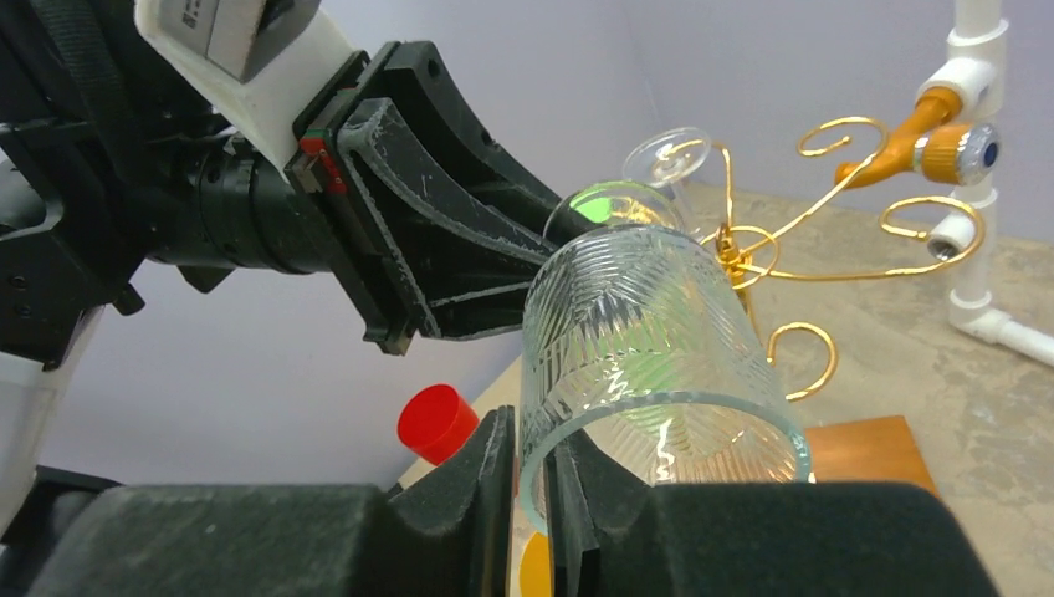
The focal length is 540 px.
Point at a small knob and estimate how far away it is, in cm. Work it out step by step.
Position in the image: (956, 152)
Edge pixels: (955, 124), (955, 183)
Size in the image = 183 - 124 = 59 px
Actual size ≈ 3.6 cm
Depth = focal length · actual size / size in the image = 540 · 3.6 / 59 = 32.9 cm
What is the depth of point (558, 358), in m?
0.131
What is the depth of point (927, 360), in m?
0.562
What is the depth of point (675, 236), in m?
0.157
